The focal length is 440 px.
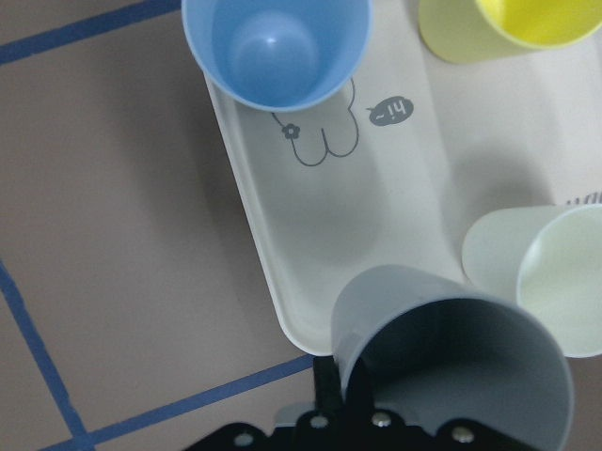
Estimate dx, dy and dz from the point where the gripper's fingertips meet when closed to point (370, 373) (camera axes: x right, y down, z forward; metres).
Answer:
(0.021, 0.017, 0.061)

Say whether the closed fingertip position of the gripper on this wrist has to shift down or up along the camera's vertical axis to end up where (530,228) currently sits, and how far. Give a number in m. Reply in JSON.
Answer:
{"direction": "up", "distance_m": 0.057}

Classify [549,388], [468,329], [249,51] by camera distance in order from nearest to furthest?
[549,388] → [468,329] → [249,51]

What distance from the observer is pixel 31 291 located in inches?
10.41

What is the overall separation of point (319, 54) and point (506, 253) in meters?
0.15

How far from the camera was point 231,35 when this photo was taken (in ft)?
0.79

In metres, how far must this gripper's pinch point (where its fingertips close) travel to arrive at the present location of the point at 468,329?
0.07

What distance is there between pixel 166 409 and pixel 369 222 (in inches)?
7.06

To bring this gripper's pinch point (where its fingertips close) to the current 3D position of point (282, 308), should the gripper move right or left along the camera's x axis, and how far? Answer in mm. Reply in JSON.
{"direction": "left", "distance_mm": 26}

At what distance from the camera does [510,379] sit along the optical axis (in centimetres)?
16.4

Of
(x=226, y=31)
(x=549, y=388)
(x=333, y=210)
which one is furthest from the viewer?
(x=333, y=210)

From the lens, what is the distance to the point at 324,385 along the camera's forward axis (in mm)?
135

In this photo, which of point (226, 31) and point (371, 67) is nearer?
point (226, 31)

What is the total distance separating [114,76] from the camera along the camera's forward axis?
25.1 cm

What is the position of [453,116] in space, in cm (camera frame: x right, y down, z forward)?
(9.4, -7.0, 27.3)

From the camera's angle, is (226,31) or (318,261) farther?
(318,261)

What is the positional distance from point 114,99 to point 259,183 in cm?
9.6

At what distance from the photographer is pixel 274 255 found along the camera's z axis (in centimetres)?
27.6

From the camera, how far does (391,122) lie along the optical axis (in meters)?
0.27

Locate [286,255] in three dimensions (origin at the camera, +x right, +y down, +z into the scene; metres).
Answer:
(-0.011, 0.018, 0.276)

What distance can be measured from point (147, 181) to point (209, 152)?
41 millimetres

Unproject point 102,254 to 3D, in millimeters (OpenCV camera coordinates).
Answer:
(-122, 16, 265)

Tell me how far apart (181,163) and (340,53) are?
0.378ft

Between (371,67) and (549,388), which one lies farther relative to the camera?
(371,67)

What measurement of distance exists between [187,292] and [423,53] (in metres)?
0.21

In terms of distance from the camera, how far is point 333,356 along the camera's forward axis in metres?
0.16

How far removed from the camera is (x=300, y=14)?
0.24 m
